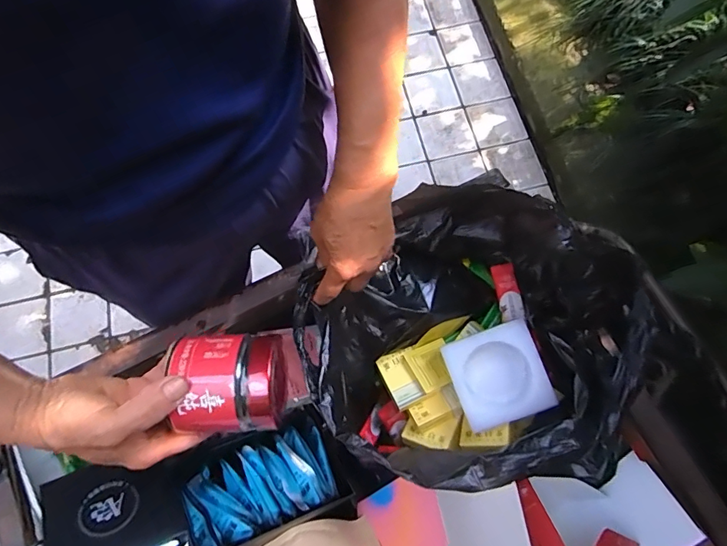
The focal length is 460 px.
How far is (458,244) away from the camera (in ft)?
1.813

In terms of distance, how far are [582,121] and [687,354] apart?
1017 mm

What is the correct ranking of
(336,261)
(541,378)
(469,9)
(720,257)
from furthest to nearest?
(469,9) > (720,257) > (541,378) > (336,261)

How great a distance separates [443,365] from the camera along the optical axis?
555 millimetres

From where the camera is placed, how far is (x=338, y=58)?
1.183 ft

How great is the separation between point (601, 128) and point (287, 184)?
4.014ft

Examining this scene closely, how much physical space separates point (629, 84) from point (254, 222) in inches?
52.37

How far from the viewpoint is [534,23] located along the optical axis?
145.1cm

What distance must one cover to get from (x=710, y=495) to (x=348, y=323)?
0.409 metres

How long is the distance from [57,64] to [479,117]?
1441 millimetres

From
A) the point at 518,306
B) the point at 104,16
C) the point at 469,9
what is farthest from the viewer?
the point at 469,9

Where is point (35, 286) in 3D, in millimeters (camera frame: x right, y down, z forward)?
(-949, 40, 1318)

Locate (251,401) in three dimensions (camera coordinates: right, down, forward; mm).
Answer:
(-80, 93, 329)

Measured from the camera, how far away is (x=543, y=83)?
4.577 feet

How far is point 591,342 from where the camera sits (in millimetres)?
484

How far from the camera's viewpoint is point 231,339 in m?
0.346

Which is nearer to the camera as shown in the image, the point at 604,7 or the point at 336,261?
the point at 336,261

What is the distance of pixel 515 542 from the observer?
0.455 metres

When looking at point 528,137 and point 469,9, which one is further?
point 469,9

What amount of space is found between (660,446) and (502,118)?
1.213 m

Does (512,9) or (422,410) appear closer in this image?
(422,410)

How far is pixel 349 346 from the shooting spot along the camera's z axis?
0.534 m

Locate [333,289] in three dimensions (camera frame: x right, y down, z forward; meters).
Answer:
(-0.028, 0.016, 0.433)
